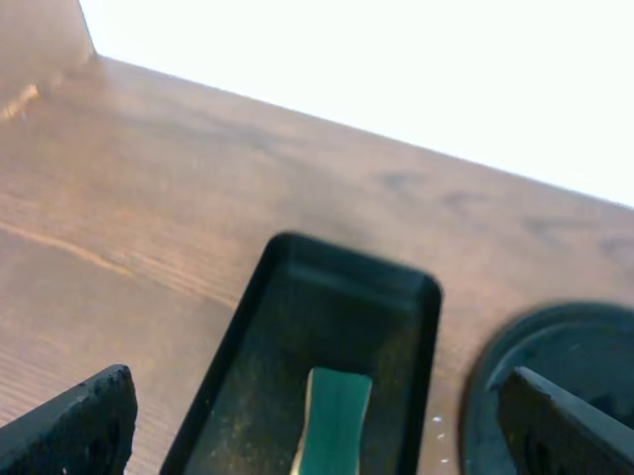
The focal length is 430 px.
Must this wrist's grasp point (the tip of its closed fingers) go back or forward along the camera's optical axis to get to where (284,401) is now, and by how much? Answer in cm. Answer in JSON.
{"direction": "forward", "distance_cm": 29.6}

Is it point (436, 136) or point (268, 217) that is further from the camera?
point (436, 136)

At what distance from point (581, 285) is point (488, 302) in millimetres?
130

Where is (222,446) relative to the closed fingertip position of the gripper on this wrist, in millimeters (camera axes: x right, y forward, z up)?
(-80, 268, -145)

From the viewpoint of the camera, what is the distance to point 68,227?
1.604ft

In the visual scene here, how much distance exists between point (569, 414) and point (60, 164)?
0.61 meters

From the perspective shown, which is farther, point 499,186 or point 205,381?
point 499,186

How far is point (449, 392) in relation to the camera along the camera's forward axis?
41.4cm

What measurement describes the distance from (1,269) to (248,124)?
0.36m

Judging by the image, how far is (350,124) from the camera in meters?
0.66

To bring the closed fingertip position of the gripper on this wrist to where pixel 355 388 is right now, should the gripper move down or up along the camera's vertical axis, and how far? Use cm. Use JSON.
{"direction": "down", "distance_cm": 10.0}

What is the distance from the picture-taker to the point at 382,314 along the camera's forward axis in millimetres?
457

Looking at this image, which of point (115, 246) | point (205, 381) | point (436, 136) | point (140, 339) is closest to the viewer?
point (205, 381)

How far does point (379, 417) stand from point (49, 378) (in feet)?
0.99

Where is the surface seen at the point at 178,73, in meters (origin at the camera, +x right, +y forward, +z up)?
(-0.222, 0.687, 0.264)

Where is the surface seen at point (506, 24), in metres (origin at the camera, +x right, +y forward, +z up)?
(0.216, 0.484, 0.243)

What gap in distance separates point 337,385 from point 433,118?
401mm

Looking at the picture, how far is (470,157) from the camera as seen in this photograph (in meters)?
0.63

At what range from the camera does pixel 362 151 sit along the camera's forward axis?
0.62 m

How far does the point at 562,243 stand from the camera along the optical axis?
0.55 meters

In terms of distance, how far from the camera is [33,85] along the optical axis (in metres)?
0.61

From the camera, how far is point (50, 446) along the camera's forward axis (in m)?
0.07

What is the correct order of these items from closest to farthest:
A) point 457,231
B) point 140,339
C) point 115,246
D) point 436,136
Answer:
1. point 140,339
2. point 115,246
3. point 457,231
4. point 436,136

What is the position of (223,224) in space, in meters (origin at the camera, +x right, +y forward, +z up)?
(-0.111, 0.513, 0.015)

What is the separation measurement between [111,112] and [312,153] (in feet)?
0.97

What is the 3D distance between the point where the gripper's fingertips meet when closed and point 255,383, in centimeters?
32.5

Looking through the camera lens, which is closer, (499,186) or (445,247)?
(445,247)
